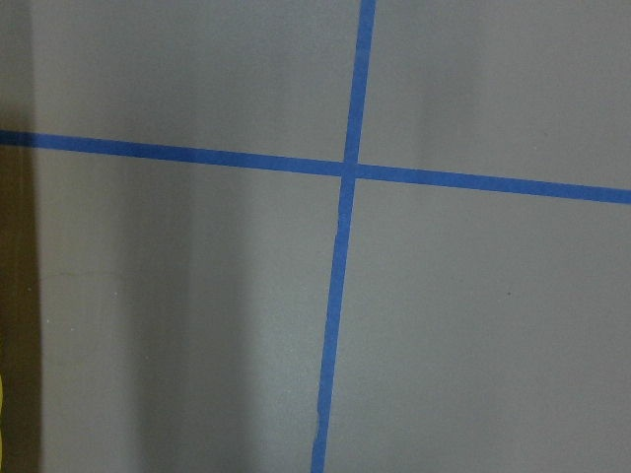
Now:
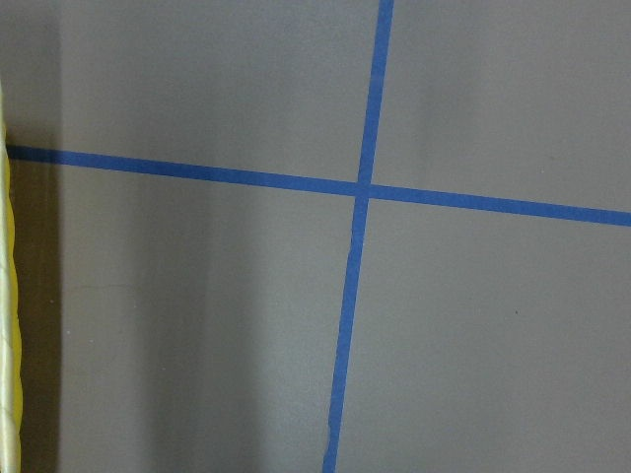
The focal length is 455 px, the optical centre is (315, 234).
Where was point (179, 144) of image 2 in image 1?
[158, 124]
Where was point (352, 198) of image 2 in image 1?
[338, 178]
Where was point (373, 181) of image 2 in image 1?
[359, 161]
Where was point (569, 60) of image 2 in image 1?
[561, 32]
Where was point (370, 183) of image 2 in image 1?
[356, 163]
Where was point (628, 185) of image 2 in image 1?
[623, 162]
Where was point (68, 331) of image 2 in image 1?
[48, 320]
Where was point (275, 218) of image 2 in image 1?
[259, 200]
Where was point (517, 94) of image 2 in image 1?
[507, 68]
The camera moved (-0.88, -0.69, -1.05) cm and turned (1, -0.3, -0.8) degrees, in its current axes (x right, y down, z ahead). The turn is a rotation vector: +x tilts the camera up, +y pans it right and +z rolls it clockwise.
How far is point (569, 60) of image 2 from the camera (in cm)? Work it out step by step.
In image 1: (561, 32)
Lens distortion: small
With the camera's turn undone = (561, 32) rotated by (-1, 0.3, 0.8) degrees = (565, 44)
Parallax in y = 44 − 60 = -16 px
Pixels from centre = 44 − 234 = -190 px
Depth = (focal length × move down − pixels from centre × move ahead) / parallax = (455 × (-0.69) − (-190) × (-1.05)) / (-16) = (-313.95 − 199.5) / (-16) = -513.45 / (-16) = 32.1 cm
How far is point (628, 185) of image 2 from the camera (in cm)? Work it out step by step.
In image 1: (623, 162)
Lens distortion: small
With the camera's turn undone = (623, 162) rotated by (-1, 0.3, 0.8) degrees = (627, 174)
Parallax in y = 174 − 185 = -11 px
Pixels from centre = 174 − 234 = -60 px
Depth = (focal length × move down − pixels from centre × move ahead) / parallax = (455 × (-0.69) − (-60) × (-1.05)) / (-11) = (-313.95 − 63) / (-11) = -376.95 / (-11) = 34.3 cm
